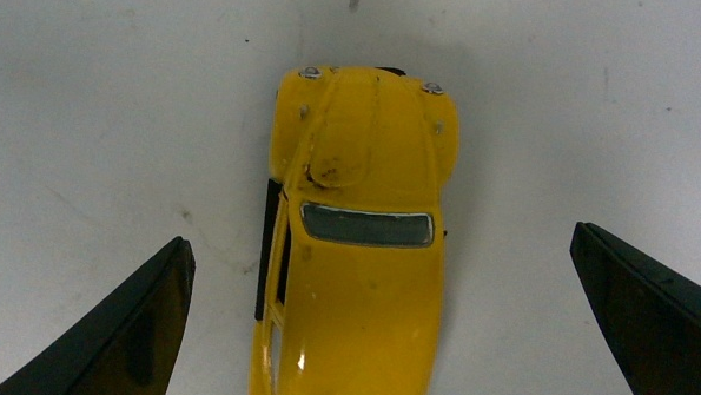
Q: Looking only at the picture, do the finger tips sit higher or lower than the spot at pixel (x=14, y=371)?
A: higher
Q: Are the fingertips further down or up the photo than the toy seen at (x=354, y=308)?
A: up
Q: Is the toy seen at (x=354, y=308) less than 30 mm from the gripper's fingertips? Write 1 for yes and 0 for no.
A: 1
